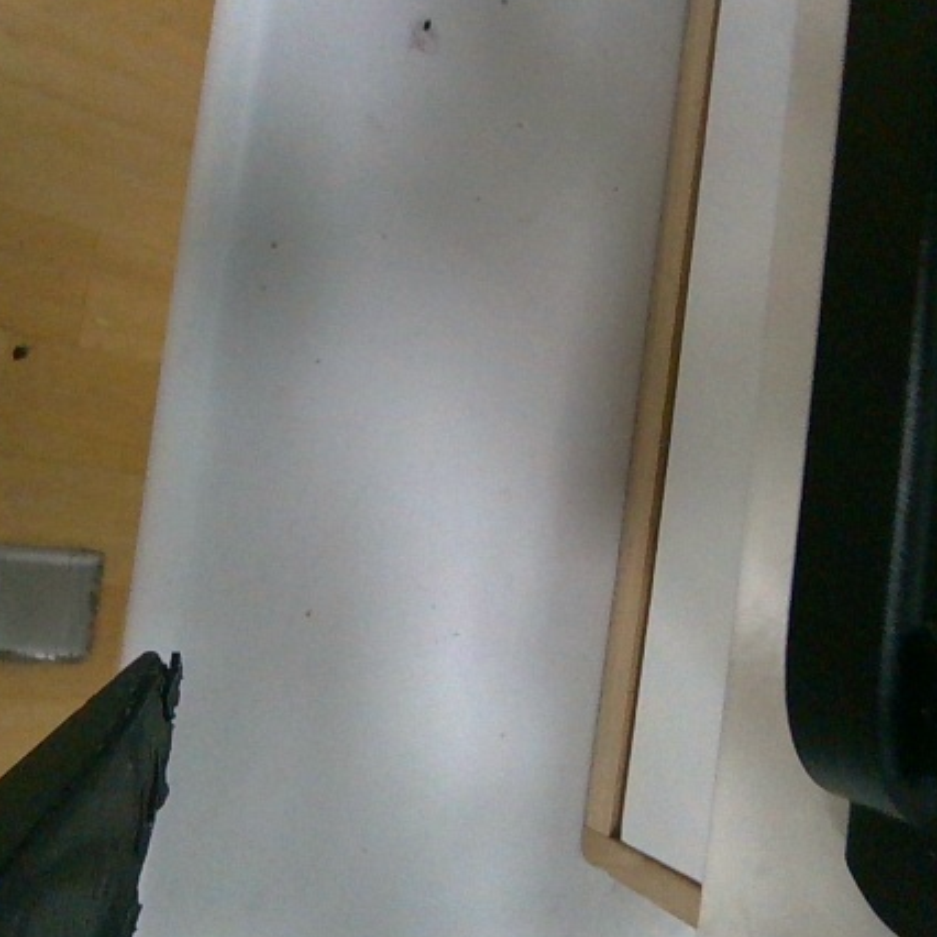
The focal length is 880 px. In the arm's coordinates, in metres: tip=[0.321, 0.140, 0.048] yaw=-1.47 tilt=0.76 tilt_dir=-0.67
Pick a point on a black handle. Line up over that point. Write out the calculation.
Black handle: at (909, 364)
Spot straight below the gripper: (129, 541)
Gap right in the image: about 0.034 m
Gap up in the image: about 0.034 m
Image right, in the arm's axes = (cos(yaw), sin(yaw)) = (cos(-1.47), sin(-1.47)) = (0.101, -0.995)
Image up, in the arm's axes = (-sin(yaw), cos(yaw)) = (0.995, 0.101)
Move = gap right * image right + gap up * image up = 0.034 * (0.101, -0.995) + 0.034 * (0.995, 0.101) = (0.037, -0.030) m
Target = tip + move = (0.321, 0.140) + (0.037, -0.030) = (0.358, 0.110) m
Length of the move = sqrt(0.037^2 + (-0.030)^2) = 0.048 m
Lined up before the move (within 0.02 m)? 0.048 >= 0.02, so no
